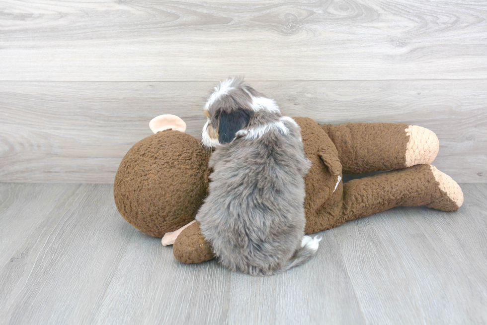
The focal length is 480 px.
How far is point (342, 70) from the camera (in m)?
0.860
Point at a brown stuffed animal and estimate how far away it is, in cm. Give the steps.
Position in the image: (329, 202)
Endpoints: (113, 189), (446, 174)
Span in pixels = √((446 − 113)² + (189 − 174)²) = 333 px
Physical span ≈ 54.0 cm
Distance = focal length × physical span / span in pixels = 480 × 54.0 / 333 = 77.8 cm
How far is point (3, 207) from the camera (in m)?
0.900
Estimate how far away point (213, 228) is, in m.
0.694
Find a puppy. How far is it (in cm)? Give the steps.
Position in the image: (254, 182)
Endpoints: (239, 78), (267, 275)
Span in pixels = √((267 − 239)² + (275 − 78)²) = 199 px
Physical span ≈ 28.2 cm
Distance = focal length × physical span / span in pixels = 480 × 28.2 / 199 = 68.0 cm
